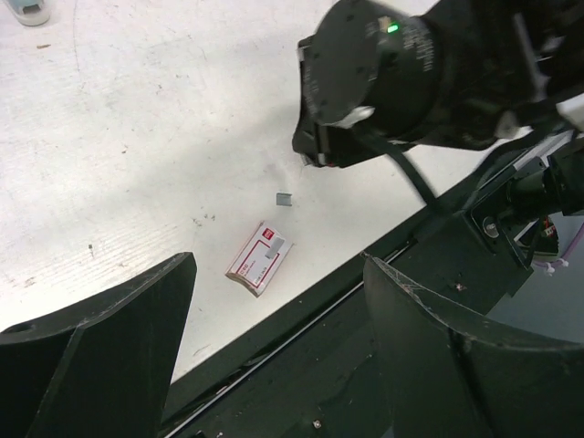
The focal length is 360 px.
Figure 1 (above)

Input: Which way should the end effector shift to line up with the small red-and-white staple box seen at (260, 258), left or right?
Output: left
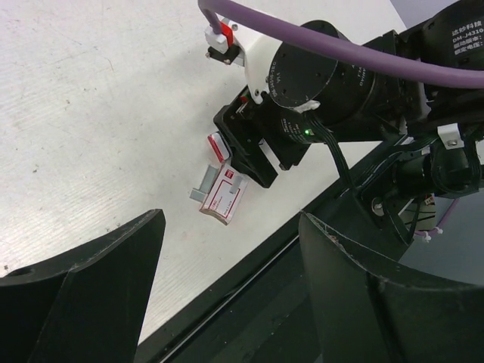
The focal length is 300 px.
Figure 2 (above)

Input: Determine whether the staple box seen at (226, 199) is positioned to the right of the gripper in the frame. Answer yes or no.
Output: no
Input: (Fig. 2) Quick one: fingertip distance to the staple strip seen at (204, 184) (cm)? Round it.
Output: 23 cm
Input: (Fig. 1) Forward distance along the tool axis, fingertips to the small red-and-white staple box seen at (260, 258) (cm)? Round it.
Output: 12 cm
